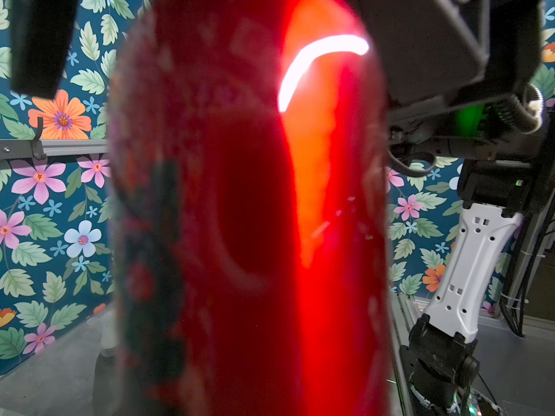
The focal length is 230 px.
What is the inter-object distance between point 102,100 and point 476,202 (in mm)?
788

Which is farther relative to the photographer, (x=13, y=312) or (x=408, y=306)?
(x=408, y=306)

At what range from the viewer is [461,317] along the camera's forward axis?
1.218 feet

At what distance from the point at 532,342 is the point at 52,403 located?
1.051 meters

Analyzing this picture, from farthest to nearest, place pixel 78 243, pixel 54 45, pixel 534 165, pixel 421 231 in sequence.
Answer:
pixel 421 231 > pixel 78 243 > pixel 534 165 > pixel 54 45

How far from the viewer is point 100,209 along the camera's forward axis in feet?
1.939

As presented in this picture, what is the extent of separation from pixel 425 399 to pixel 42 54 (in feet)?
1.961

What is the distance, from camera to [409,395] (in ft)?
1.432

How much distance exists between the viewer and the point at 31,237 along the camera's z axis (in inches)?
18.15

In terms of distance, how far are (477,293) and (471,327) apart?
51mm

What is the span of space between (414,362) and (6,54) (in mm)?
897

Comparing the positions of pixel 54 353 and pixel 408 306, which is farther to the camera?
pixel 408 306

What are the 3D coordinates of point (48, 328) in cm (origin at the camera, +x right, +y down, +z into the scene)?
(-53.5, 26.2, 50.7)

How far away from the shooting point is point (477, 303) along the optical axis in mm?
366

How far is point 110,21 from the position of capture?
0.537 m

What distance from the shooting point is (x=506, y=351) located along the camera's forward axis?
1.902 ft

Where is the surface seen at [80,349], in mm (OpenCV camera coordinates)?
(-431, 290, 480)

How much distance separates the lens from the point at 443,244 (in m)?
0.689

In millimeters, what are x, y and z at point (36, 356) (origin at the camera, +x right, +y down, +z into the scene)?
(-506, 293, 455)

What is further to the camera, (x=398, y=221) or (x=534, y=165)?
(x=398, y=221)

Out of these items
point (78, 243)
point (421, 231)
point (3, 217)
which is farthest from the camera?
point (421, 231)

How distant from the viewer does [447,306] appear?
386 millimetres

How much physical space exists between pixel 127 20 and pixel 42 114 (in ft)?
1.052
